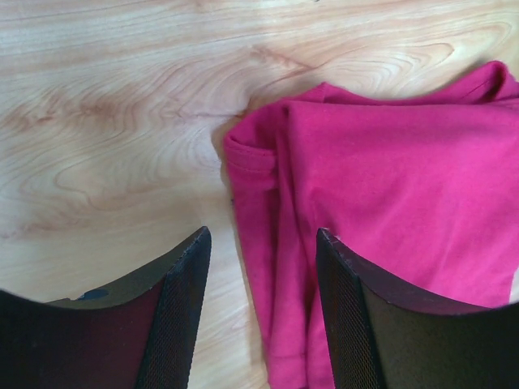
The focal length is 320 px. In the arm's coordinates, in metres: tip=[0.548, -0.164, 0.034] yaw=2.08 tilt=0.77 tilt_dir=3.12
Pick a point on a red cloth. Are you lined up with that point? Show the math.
Red cloth: pixel (411, 178)
Spot straight below the gripper: (250, 231)
Error right in the picture ~ 0.090 m
Error up in the picture ~ 0.024 m
Picture right, in the arm's axes = (cos(yaw), sin(yaw)) = (cos(2.08), sin(2.08)) = (-0.487, 0.873)
Picture up, in the arm's axes = (-sin(yaw), cos(yaw)) = (-0.873, -0.487)
Move = error right * picture right + error up * picture up = 0.090 * (-0.487, 0.873) + 0.024 * (-0.873, -0.487) = (-0.065, 0.067) m
New position = tip + move = (0.548, -0.164) + (-0.065, 0.067) = (0.483, -0.097) m
Length of the move = sqrt((-0.065)**2 + 0.067**2) = 0.093 m
Lined up (within 0.02 m)? 0.093 >= 0.02, so no
